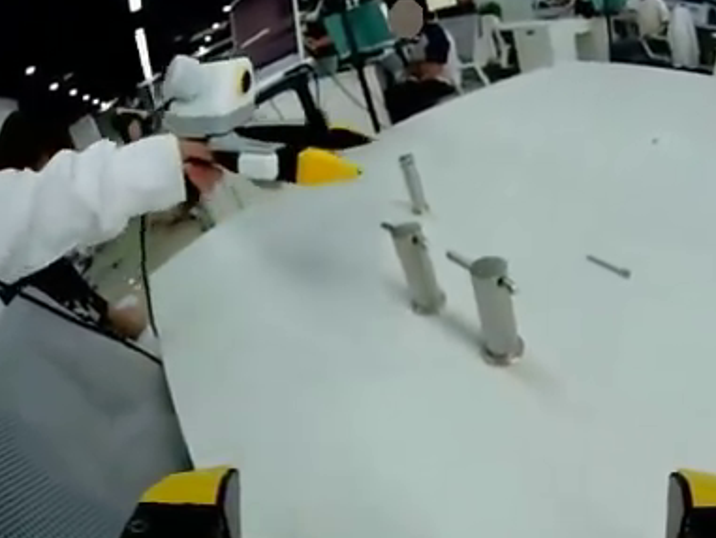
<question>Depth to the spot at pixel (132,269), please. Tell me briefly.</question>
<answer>I'd estimate 301.1 centimetres.</answer>
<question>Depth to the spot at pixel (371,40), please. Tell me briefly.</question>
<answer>I'd estimate 171.7 centimetres.</answer>
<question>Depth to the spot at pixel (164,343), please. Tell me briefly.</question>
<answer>I'd estimate 38.9 centimetres.</answer>
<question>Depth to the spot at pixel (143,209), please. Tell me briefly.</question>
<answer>I'd estimate 33.1 centimetres.</answer>
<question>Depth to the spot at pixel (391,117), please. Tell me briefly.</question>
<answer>I'd estimate 232.8 centimetres.</answer>
